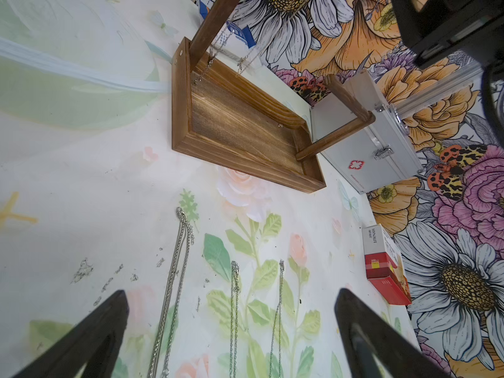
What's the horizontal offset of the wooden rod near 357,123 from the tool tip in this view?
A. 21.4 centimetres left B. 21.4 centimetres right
B
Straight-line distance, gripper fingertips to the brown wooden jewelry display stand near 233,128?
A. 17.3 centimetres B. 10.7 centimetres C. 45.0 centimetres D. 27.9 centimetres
D
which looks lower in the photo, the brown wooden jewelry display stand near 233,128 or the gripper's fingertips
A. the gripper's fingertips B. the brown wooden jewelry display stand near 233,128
A
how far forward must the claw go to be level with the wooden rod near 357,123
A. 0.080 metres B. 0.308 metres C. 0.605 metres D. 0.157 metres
B
